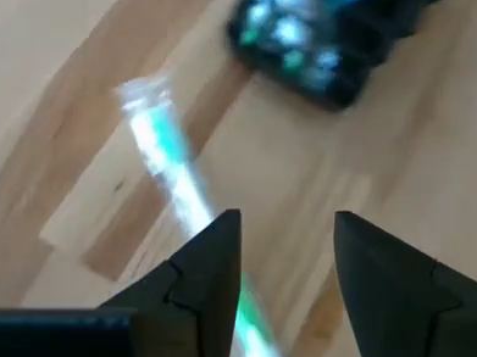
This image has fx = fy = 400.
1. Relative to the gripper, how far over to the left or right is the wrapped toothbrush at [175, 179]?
Left 4.9 cm
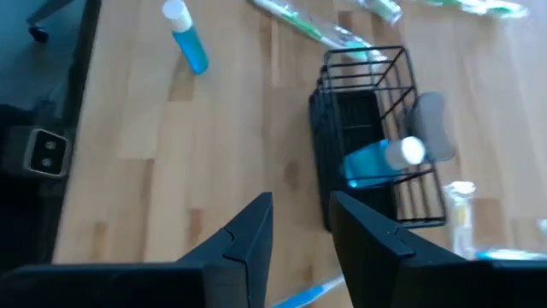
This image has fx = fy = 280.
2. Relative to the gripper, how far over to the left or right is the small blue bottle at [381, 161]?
Right 7.9 cm
